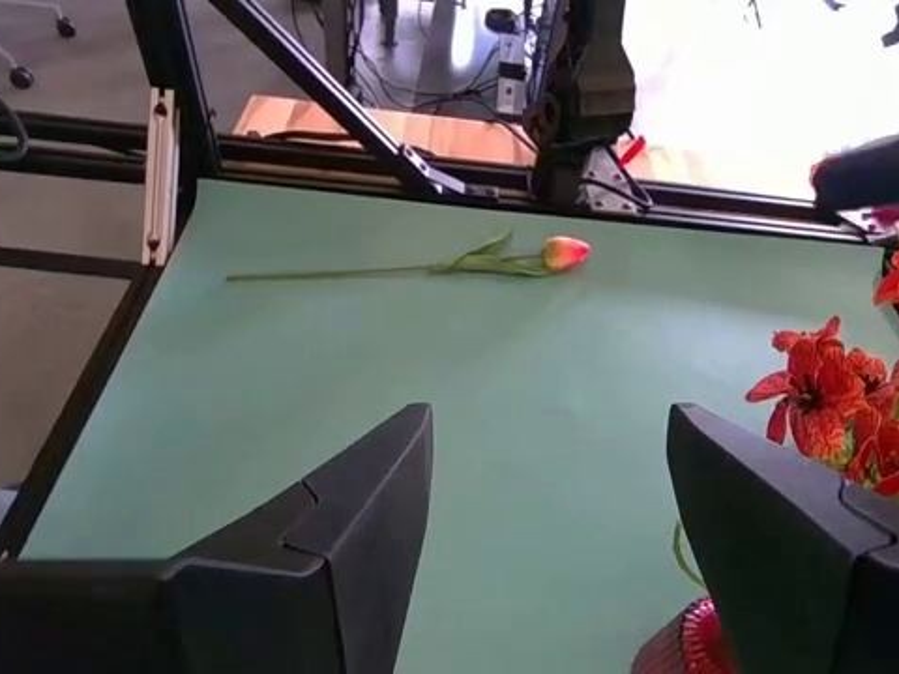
Moving the red vase at (684, 648) away from the photo's centre by pulling: which side is the puller on, right or left?
Options: left | right
=> right
To push the red vase at (684, 648) off the nearer of the photo's left and right edges, which side of it do I poke, left or right?
Options: left | right
=> left
